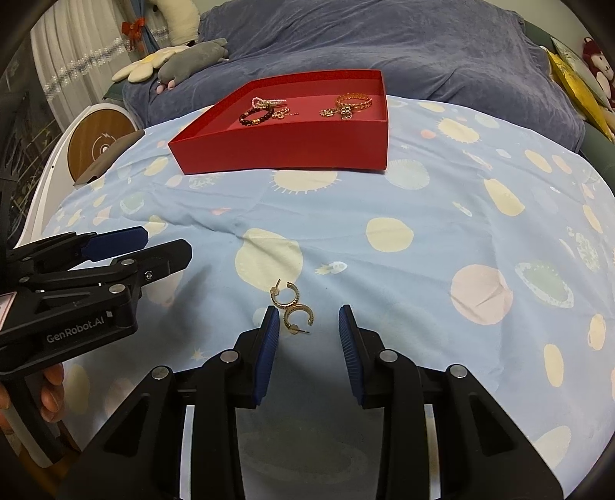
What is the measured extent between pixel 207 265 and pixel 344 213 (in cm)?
11.2

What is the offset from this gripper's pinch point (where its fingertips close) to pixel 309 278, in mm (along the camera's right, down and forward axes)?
(0, -18, 21)

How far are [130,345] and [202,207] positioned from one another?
0.464 ft

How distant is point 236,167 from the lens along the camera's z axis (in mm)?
238

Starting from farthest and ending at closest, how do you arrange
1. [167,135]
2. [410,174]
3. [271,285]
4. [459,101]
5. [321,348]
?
[459,101]
[167,135]
[410,174]
[271,285]
[321,348]

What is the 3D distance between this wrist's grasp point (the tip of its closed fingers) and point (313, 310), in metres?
0.008

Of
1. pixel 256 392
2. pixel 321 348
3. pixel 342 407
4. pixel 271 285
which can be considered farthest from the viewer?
pixel 271 285

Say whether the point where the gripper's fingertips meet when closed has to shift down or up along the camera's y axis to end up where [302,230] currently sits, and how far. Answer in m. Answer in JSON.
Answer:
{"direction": "up", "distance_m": 0.051}

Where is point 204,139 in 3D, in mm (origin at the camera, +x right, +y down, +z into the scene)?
(-108, -115, 211)

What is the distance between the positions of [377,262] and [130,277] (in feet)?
0.469

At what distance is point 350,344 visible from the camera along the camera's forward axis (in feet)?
0.310

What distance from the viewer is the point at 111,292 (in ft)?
0.206

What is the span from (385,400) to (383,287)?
0.083 metres

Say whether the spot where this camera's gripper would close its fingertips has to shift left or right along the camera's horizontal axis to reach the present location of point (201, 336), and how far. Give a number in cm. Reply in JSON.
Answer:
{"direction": "left", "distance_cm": 6.9}

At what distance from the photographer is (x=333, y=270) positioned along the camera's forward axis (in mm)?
151

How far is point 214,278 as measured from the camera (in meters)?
0.161

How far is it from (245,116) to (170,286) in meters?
0.309

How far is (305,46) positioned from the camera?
821 millimetres

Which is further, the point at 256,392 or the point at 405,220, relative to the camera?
the point at 405,220

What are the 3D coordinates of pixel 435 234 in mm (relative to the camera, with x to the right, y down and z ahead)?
(95, -11, 157)

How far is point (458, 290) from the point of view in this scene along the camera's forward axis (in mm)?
128

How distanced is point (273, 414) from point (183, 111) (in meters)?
1.189

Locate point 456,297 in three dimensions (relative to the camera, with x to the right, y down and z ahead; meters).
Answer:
(0.094, 0.030, 0.126)

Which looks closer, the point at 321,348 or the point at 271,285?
the point at 321,348

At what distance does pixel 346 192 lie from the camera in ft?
0.641

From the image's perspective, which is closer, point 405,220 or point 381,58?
point 405,220

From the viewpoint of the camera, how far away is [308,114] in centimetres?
31.1
